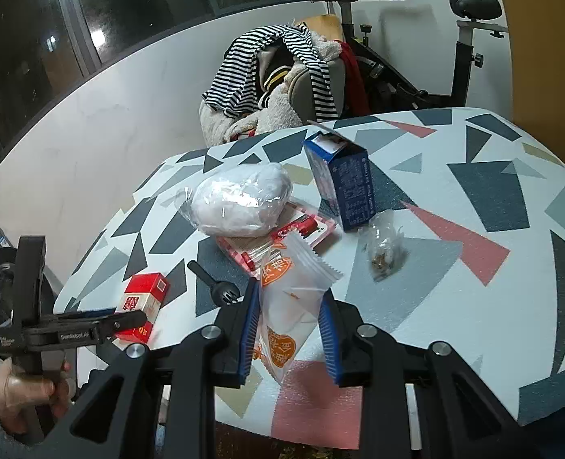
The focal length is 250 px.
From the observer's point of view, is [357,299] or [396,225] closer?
[357,299]

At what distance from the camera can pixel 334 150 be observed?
0.707 feet

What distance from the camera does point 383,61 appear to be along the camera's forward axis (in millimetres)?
847

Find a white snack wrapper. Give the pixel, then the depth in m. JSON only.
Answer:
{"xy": [291, 300], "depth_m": 0.107}

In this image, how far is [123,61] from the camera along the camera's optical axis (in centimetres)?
76.1

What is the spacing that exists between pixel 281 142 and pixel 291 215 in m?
0.290

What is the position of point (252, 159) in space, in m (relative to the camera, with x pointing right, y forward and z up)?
(-0.061, 0.495, 0.143)

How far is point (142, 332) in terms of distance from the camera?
22.2cm

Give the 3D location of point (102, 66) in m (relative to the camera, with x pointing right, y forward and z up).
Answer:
(-0.918, 0.800, 0.812)

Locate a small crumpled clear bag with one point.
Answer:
(382, 252)

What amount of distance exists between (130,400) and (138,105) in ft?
4.001

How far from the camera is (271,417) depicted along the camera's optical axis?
145 millimetres

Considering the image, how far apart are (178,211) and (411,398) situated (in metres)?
0.440

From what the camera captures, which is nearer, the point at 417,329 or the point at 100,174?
the point at 417,329

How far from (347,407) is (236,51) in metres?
1.080

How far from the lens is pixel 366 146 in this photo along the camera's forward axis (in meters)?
0.387

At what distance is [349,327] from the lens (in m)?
0.084

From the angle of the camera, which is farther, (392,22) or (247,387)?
(392,22)

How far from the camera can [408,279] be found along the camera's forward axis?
0.191 m
